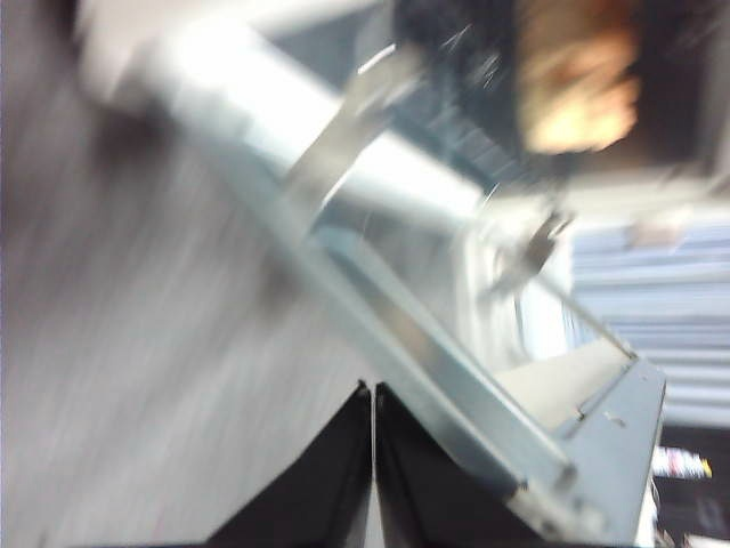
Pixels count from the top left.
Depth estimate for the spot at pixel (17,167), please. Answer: about 15.4 centimetres
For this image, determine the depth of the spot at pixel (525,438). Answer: about 10.2 centimetres
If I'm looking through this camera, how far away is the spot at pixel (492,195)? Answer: about 36.9 centimetres
